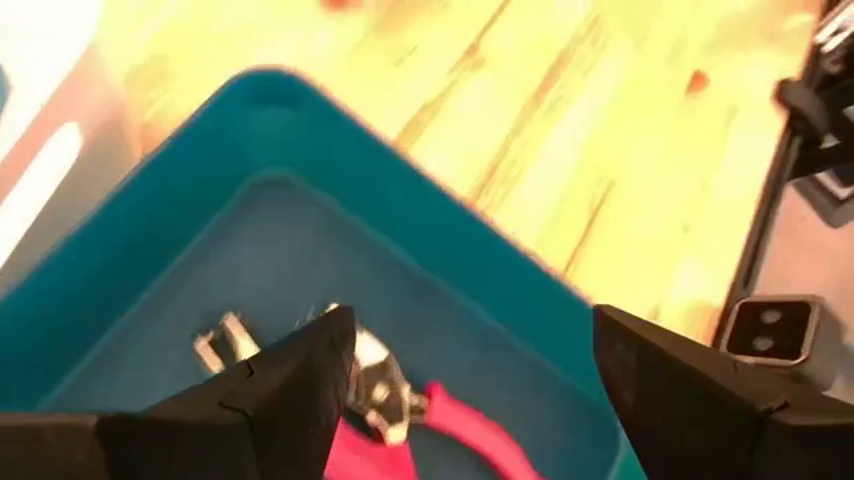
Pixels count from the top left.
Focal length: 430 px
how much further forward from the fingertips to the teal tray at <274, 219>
9.2 cm

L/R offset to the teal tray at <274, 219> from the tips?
Left by 8.2 cm

